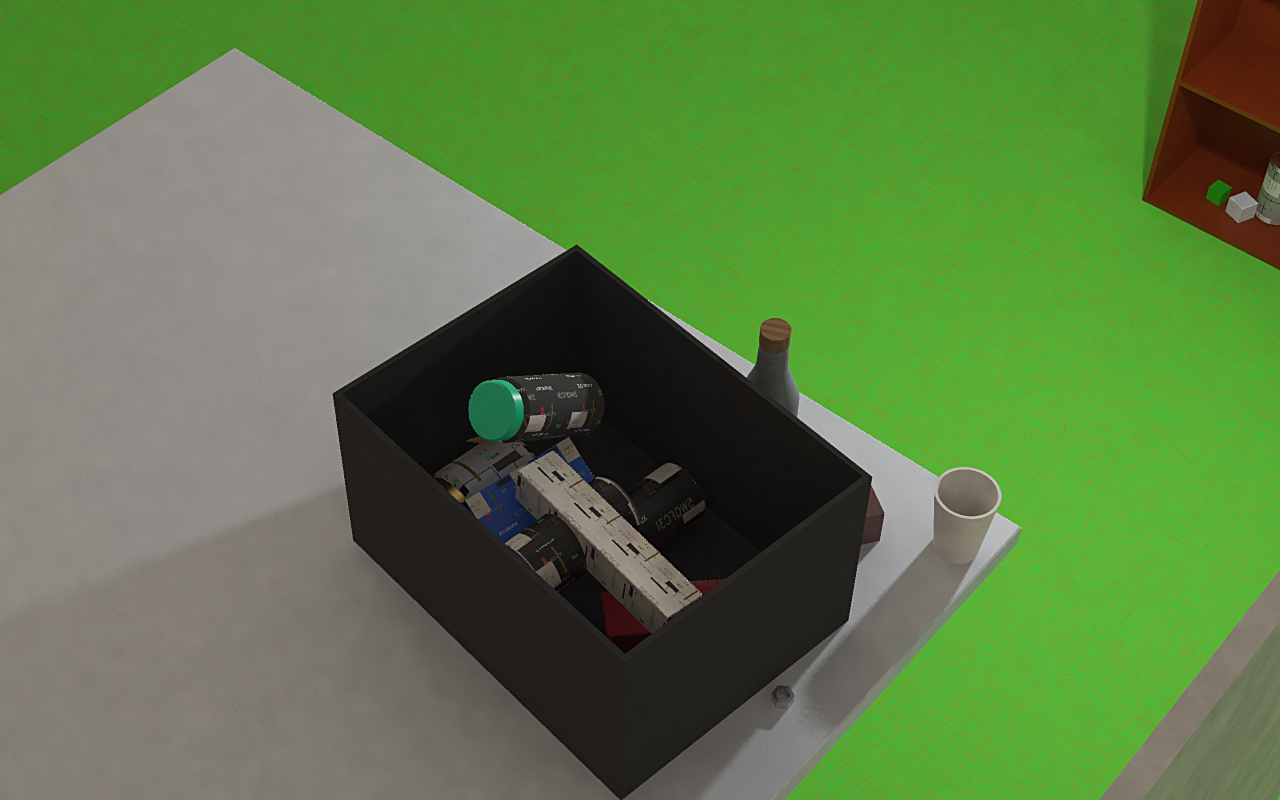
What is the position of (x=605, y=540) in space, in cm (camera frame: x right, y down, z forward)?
(-3.1, 12.5, 177.9)

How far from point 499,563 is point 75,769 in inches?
17.51

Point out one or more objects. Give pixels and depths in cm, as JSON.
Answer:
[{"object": "jar", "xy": [536, 407], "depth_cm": 181.0}, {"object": "cup", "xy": [963, 512], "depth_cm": 201.3}]

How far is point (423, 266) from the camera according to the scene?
2270 millimetres

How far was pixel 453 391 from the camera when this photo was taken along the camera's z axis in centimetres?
196.9

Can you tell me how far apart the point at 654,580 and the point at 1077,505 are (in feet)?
4.93

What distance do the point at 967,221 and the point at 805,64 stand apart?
0.50 meters

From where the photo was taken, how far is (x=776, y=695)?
6.175 ft

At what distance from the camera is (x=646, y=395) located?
2.02 m

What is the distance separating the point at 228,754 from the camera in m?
1.84

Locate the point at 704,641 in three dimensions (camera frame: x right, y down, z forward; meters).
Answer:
(0.056, 0.210, 1.740)

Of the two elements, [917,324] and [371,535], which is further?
[917,324]

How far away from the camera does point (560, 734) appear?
184.5 cm

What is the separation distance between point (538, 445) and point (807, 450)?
36.3 centimetres

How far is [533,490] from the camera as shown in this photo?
1817mm

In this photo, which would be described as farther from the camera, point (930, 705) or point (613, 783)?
point (930, 705)

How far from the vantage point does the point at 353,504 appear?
1.95 m

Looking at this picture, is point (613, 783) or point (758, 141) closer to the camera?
point (613, 783)
